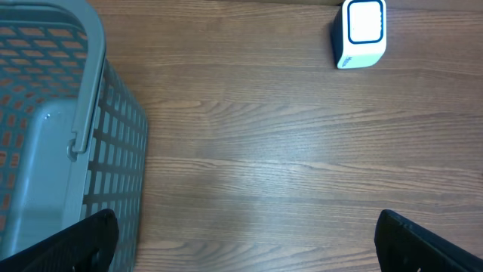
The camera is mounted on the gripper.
The Euclidean distance from the gripper fingertips to the grey basket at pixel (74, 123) is 20.3 cm.
